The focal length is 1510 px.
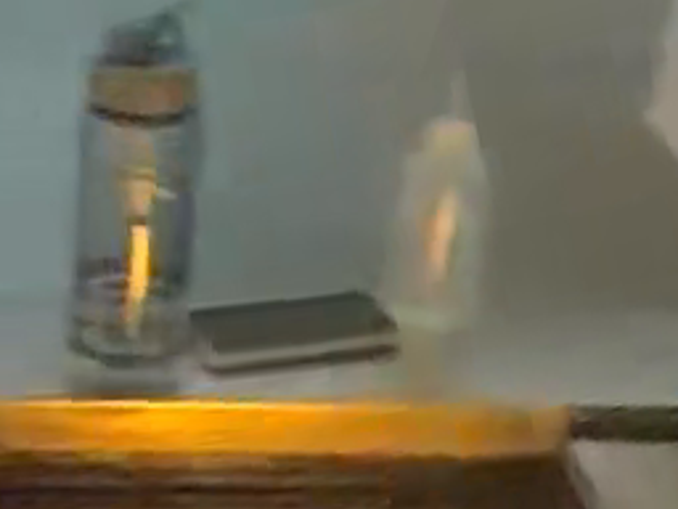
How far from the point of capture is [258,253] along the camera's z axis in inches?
58.87

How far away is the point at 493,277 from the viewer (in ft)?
4.682

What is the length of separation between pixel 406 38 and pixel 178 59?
298mm

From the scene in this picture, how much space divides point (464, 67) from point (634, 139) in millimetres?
160

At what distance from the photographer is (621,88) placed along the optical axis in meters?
1.263

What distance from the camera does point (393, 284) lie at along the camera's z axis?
1.463m

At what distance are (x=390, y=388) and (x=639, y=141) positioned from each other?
0.308 m

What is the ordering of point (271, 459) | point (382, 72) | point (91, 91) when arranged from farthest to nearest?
point (382, 72)
point (271, 459)
point (91, 91)

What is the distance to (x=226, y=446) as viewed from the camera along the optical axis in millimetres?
1152

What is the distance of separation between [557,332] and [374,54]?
1.056 ft

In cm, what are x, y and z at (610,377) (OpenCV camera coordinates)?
(25.7, 11.6, 143.6)

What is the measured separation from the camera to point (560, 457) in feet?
3.854

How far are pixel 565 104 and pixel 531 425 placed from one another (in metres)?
0.283

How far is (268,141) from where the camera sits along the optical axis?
142.9 cm

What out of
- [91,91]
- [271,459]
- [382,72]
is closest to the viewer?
[91,91]

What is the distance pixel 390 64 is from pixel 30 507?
49.7 centimetres

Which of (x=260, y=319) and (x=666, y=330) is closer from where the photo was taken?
(x=260, y=319)

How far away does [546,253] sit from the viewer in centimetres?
139.8

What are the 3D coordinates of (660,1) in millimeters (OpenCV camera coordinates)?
(255, -201, 1190)

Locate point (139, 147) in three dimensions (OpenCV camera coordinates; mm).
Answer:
(-145, -78, 1085)

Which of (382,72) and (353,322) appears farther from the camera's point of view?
(382,72)

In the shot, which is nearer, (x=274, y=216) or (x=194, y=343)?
(x=194, y=343)

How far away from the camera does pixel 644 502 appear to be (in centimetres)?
117.5
